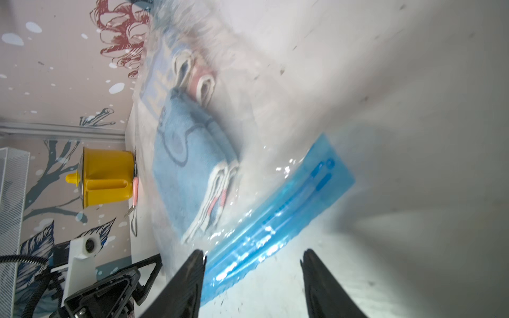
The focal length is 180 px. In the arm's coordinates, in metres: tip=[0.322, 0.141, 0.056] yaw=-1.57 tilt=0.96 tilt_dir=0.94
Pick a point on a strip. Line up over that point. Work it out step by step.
Strip: at (289, 198)
Going straight down, the gripper lands at: (303, 237)
Offset right in the image ≈ -0.010 m
Offset up in the image ≈ 0.023 m
Image right, in the arm's axes = (cos(yaw), sin(yaw)) = (cos(-1.57), sin(-1.57)) = (0.001, -1.000)
Image up, in the arm's axes = (-sin(yaw), cos(yaw)) = (1.000, 0.001)
Move = offset right × image right + offset up × image up = -0.010 × (0.001, -1.000) + 0.023 × (1.000, 0.001) = (0.023, 0.010) m
New position = tip + move = (0.322, 0.141) + (0.023, 0.010) = (0.345, 0.151) m
Distance to move = √(0.023² + 0.010²) = 0.025 m
Lined up before the move (within 0.02 m)? 0.025 ≥ 0.02, so no
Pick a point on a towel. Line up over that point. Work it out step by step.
Towel: at (187, 171)
Going straight down, the gripper lands at: (303, 237)
Offset right in the image ≈ -0.121 m
Offset up in the image ≈ 0.039 m
Image right, in the arm's axes = (cos(yaw), sin(yaw)) = (cos(-1.57), sin(-1.57)) = (0.001, -1.000)
Image up, in the arm's axes = (-sin(yaw), cos(yaw)) = (1.000, 0.001)
Move = offset right × image right + offset up × image up = -0.121 × (0.001, -1.000) + 0.039 × (1.000, 0.001) = (0.039, 0.121) m
New position = tip + move = (0.322, 0.141) + (0.039, 0.121) = (0.361, 0.262) m
Distance to move = √(0.039² + 0.121²) = 0.127 m
Lined up before the move (within 0.02 m)? 0.127 ≥ 0.02, so no
